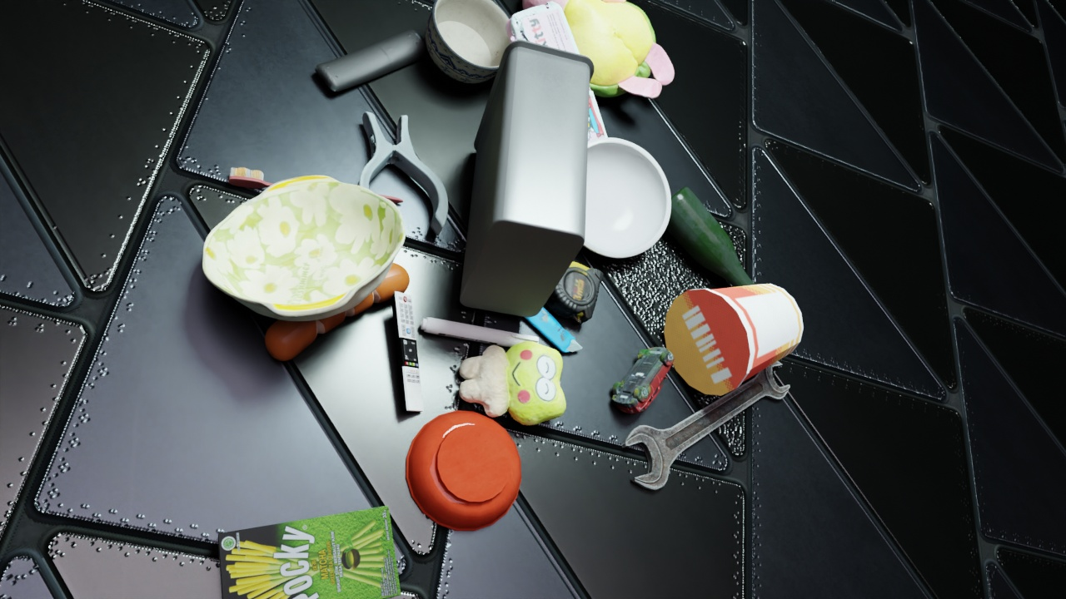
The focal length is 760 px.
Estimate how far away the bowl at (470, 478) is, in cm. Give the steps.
Opposite edges: (463, 410), (463, 531)
Physical size ≈ 12.1 cm
Size in the image = 531 - 410 = 121 px
Depth = focal length × physical size / size in the image = 760 × 12.1 / 121 = 76.0 cm
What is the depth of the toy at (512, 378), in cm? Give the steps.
Opposite edges: (458, 392), (564, 392)
Physical size ≈ 11.2 cm
Size in the image = 564 - 458 = 106 px
Depth = focal length × physical size / size in the image = 760 × 11.2 / 106 = 80.3 cm
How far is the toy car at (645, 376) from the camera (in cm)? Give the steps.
Opposite edges: (667, 349), (619, 410)
Physical size ≈ 8.9 cm
Size in the image = √((667 - 619)² + (410 - 349)²) = 78 px
Depth = focal length × physical size / size in the image = 760 × 8.9 / 78 = 86.7 cm
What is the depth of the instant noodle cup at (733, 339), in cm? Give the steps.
Opposite edges: (663, 334), (802, 334)
Physical size ≈ 16.5 cm
Size in the image = 802 - 663 = 139 px
Depth = focal length × physical size / size in the image = 760 × 16.5 / 139 = 90.2 cm
